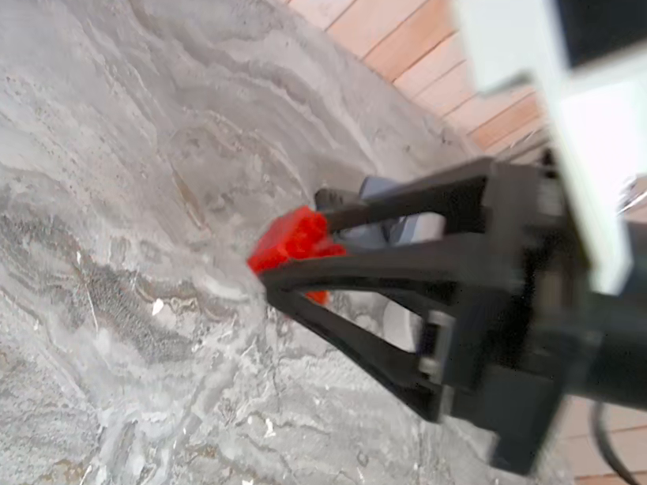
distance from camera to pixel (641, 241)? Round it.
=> 0.20 meters
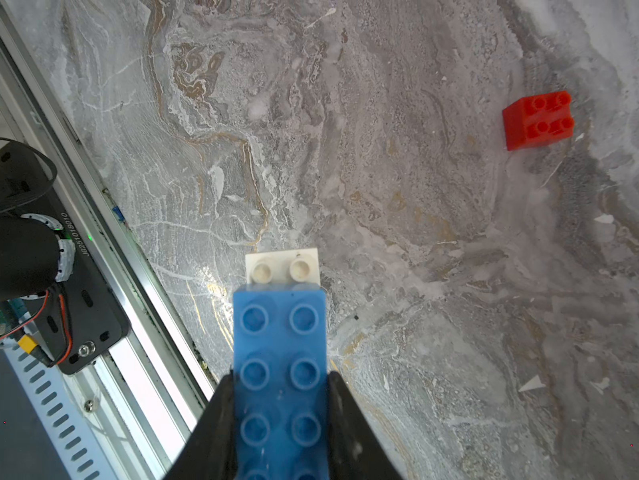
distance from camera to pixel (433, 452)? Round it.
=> 0.23 meters
